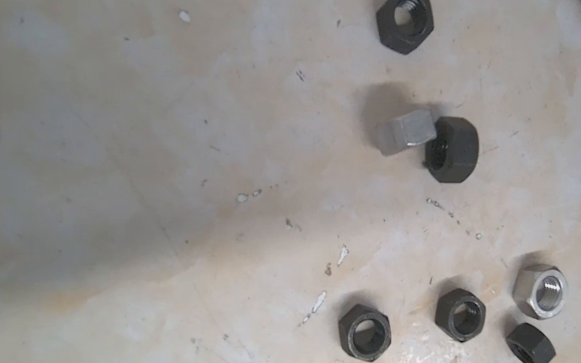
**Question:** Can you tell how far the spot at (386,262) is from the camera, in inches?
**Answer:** 7.6 in

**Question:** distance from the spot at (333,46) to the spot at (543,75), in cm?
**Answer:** 10.6 cm

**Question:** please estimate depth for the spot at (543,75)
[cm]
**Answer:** 20.9 cm

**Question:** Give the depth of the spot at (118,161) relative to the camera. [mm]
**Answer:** 172 mm

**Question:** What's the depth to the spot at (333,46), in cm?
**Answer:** 18.9 cm

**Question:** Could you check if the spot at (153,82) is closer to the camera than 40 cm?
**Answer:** Yes

